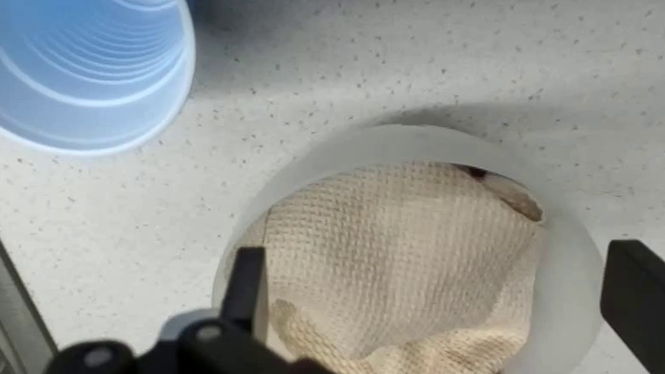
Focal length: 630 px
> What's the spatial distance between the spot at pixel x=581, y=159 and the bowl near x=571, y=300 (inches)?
Approximately 3.2 in.
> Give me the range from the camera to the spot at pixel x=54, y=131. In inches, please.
About 9.1 in from the camera.
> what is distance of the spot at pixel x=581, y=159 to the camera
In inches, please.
Approximately 14.5 in.
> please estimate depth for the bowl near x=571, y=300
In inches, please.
About 13.6 in.
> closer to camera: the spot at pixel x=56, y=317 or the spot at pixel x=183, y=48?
Looks like the spot at pixel x=183, y=48.
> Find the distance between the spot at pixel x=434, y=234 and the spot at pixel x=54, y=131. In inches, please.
It's about 7.3 in.
